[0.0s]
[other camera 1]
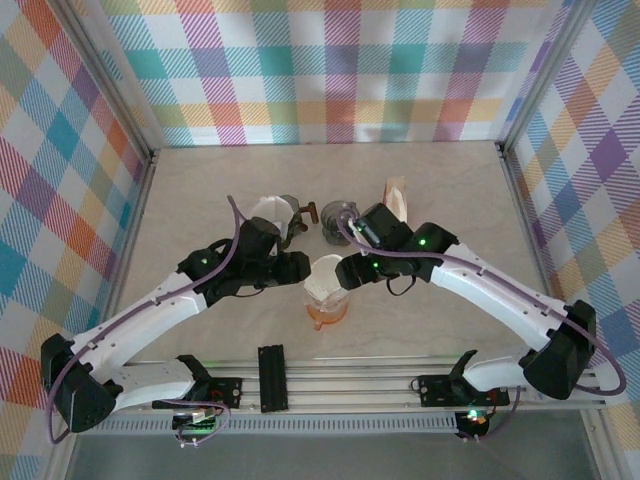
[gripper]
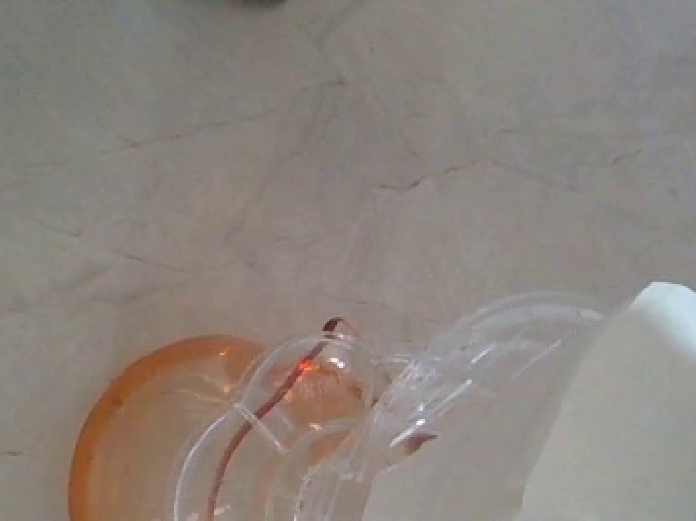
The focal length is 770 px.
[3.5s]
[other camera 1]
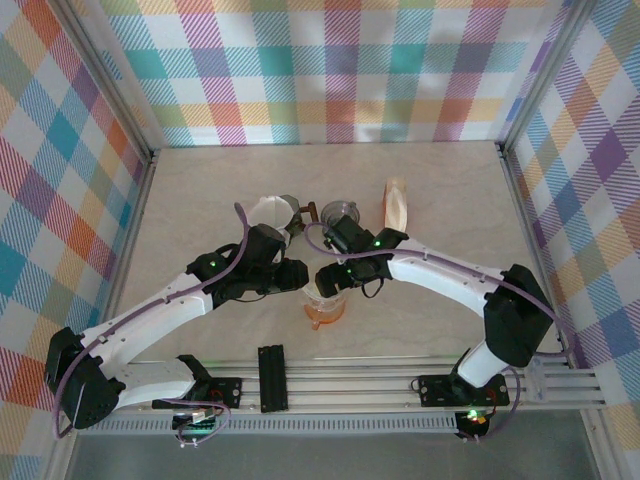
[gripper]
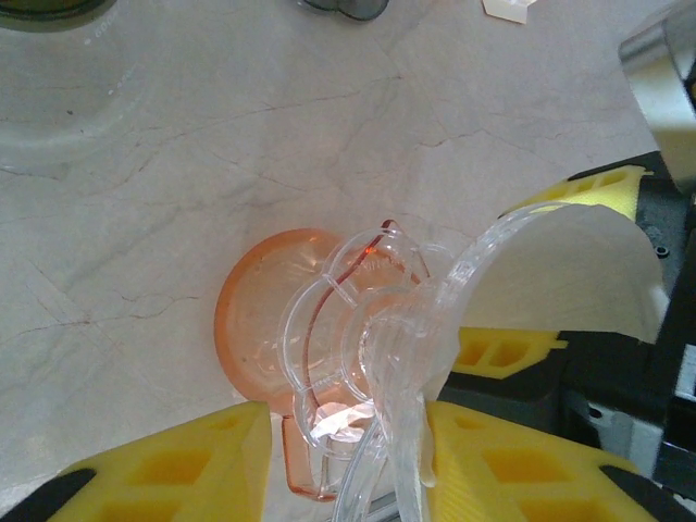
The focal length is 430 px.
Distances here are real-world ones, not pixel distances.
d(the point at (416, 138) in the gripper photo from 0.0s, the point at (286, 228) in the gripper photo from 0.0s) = 0.080m
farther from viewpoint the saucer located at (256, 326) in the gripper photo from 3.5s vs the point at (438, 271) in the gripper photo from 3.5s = The point at (438, 271) in the gripper photo from 3.5s
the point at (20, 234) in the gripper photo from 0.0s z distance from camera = 0.251m
